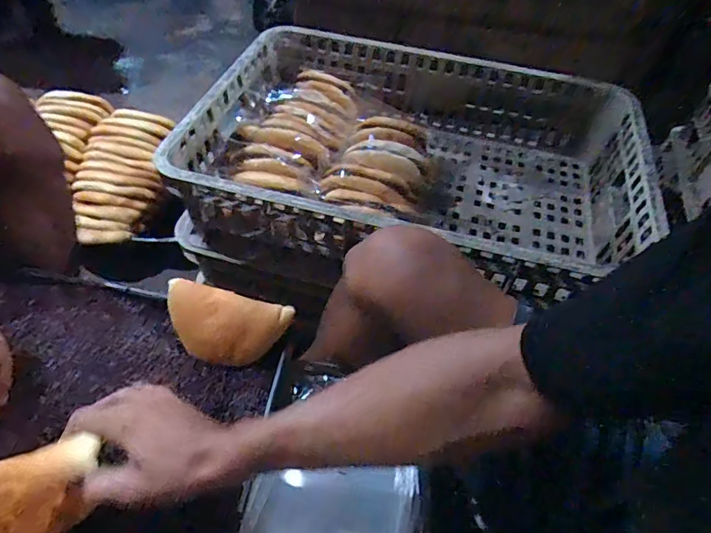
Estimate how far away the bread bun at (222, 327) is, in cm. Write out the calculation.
Edge pixels: (167, 288), (292, 321)
Actual size ≈ 14.6 cm
Size in pixels = √((292 − 167)² + (321 − 288)²) = 129 px
Focal length ≈ 460 px
Distance = focal length × actual size ÷ size in pixels = 460 × 14.6 ÷ 129 = 52.1 cm
